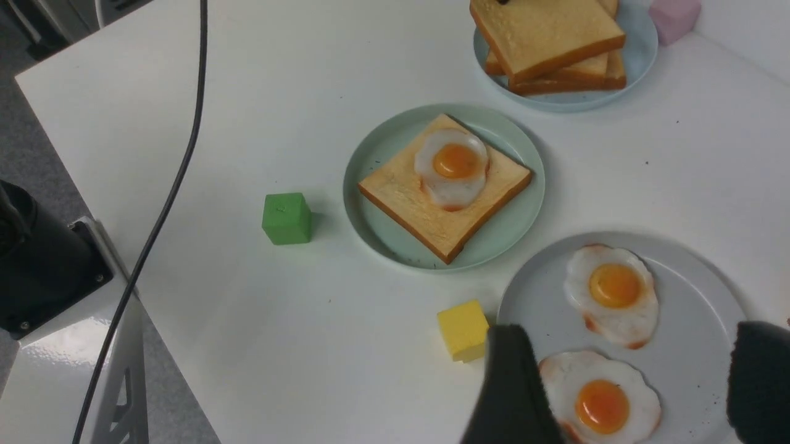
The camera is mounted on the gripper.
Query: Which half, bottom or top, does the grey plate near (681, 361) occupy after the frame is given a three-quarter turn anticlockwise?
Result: bottom
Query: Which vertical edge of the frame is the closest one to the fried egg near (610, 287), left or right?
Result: right
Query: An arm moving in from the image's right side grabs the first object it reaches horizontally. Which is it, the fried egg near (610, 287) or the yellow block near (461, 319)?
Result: the fried egg
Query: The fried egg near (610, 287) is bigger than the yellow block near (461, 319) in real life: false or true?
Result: true
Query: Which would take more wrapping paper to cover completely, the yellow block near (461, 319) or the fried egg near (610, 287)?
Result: the fried egg
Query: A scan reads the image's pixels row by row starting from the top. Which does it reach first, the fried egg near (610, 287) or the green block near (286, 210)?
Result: the green block
